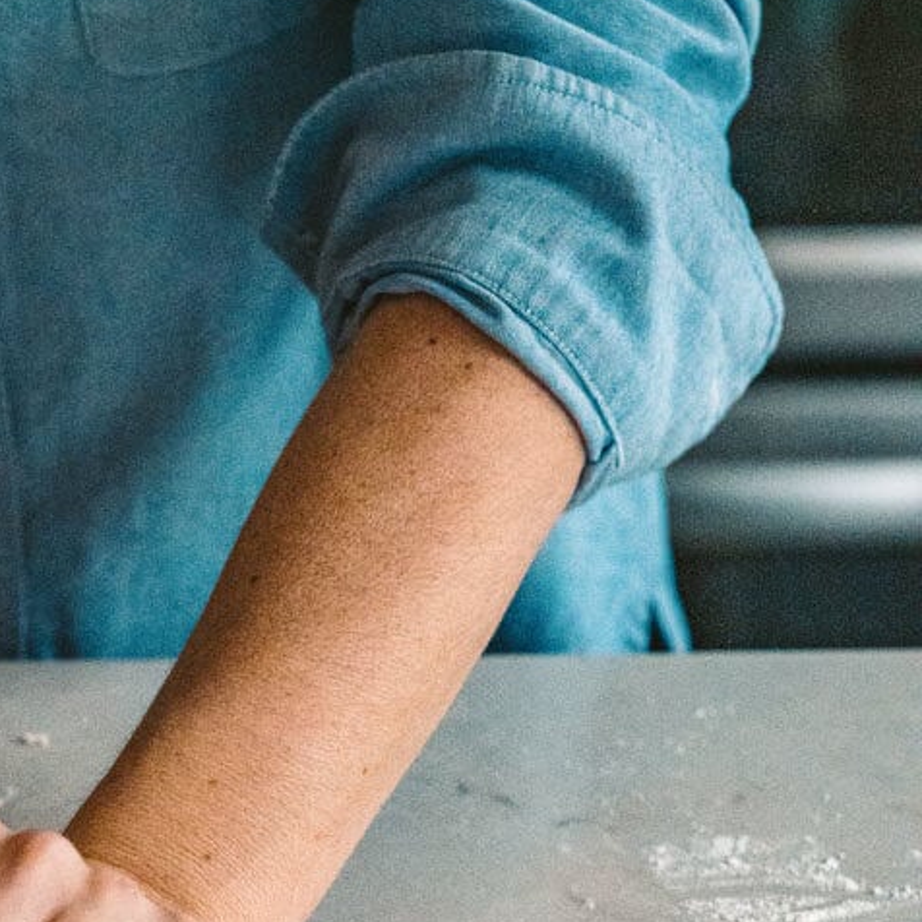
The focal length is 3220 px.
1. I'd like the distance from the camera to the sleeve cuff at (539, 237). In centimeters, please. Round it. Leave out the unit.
81
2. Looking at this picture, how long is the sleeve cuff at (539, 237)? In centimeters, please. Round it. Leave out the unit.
13
